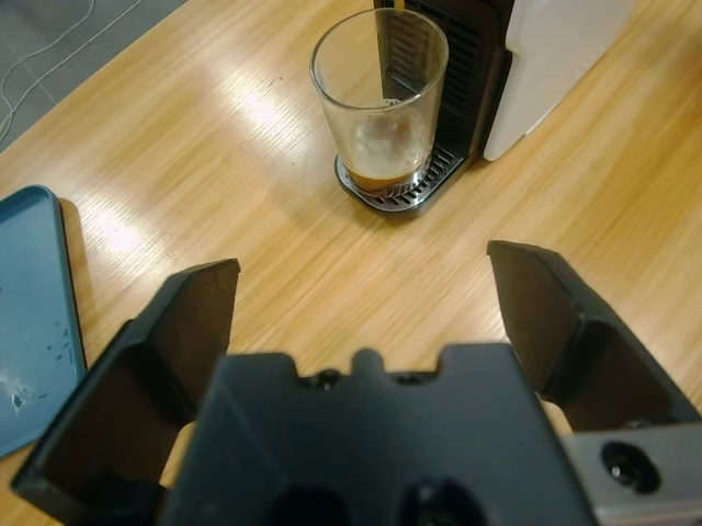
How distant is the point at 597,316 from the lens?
2.82 inches

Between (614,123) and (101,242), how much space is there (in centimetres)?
44.3

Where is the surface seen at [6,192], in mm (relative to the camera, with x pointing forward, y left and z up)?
(323, 364, 95)

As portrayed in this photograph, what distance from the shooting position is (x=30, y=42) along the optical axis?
6.061ft

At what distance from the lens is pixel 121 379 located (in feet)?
0.224

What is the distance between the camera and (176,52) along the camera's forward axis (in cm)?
35.2

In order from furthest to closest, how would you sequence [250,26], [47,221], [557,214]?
[250,26], [47,221], [557,214]

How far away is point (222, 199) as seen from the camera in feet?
0.934

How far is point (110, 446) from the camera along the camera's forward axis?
6.4 centimetres

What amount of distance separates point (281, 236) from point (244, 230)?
0.110 feet

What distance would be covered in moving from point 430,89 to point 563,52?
11.1 cm

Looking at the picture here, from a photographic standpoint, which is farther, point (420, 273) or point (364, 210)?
point (364, 210)

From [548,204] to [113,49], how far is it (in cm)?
232.4

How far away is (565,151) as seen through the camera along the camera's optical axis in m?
0.255

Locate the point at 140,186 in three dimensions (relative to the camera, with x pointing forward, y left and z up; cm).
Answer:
(30.1, 20.2, 9.0)

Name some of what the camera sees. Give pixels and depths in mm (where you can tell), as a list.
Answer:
- teal tray (33,318): 271 mm
- clear glass (383,107)

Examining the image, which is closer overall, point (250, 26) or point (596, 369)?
point (596, 369)

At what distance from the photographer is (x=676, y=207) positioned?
22.9 cm
